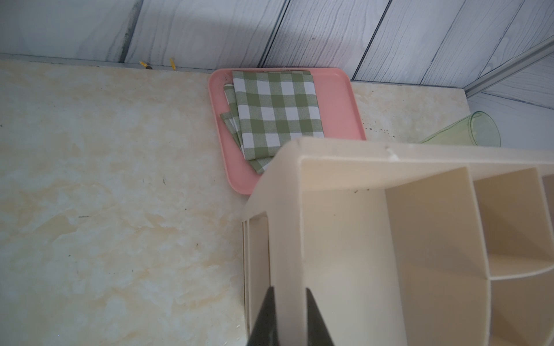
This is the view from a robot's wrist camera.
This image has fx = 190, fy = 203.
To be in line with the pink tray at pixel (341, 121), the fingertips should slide thirteen centimetres to the right.
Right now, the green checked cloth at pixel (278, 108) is thirty-two centimetres from the gripper tips.
